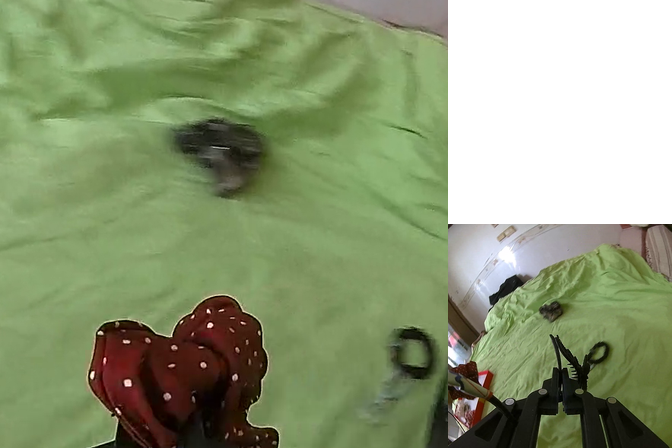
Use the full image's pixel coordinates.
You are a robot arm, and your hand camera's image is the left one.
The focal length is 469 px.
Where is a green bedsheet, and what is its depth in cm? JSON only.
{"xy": [13, 205], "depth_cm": 38.8}
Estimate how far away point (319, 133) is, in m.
0.56
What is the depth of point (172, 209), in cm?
42.8
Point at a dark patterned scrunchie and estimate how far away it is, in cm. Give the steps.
Pixel: (218, 151)
Opposite edges: (200, 119), (253, 181)
Apparent span = √((253 − 200)² + (181 − 119)²) = 82 px
Real span ≈ 8.3 cm
Distance from the camera = focal length × real span / apparent span = 469 × 8.3 / 82 = 47.5 cm
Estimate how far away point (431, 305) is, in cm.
42.1
